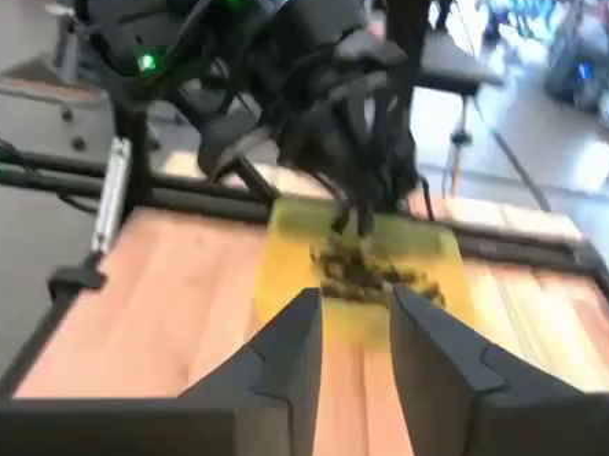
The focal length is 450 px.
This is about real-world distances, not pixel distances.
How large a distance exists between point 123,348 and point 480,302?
45.6 cm

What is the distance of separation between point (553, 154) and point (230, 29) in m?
3.679

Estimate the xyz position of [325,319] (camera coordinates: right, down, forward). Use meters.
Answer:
(0.023, 0.101, 0.493)

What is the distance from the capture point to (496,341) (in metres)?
0.556

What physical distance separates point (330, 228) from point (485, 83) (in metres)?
0.671

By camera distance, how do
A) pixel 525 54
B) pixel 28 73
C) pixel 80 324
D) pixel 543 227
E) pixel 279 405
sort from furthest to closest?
pixel 525 54
pixel 28 73
pixel 543 227
pixel 80 324
pixel 279 405

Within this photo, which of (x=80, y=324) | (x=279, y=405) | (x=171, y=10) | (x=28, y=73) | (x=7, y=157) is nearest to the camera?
(x=279, y=405)

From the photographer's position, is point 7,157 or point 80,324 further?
point 7,157

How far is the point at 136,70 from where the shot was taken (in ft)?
0.958

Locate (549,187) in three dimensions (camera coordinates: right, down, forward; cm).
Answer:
(162.4, -26.9, 290.1)

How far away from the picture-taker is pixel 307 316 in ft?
0.282

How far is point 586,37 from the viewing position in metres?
4.456

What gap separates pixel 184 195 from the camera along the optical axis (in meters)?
0.689

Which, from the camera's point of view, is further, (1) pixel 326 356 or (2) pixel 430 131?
(2) pixel 430 131

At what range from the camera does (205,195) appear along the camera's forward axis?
699 millimetres

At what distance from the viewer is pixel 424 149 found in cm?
309.6

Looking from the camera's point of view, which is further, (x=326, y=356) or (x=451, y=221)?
(x=451, y=221)

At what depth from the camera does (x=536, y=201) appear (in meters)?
2.722

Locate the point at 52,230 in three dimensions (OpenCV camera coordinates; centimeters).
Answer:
(-98.5, 0.8, 176.8)

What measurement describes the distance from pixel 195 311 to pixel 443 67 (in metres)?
0.861

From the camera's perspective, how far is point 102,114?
8.599 ft

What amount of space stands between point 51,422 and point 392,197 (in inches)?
24.54

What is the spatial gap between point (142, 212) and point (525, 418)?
66.3 centimetres
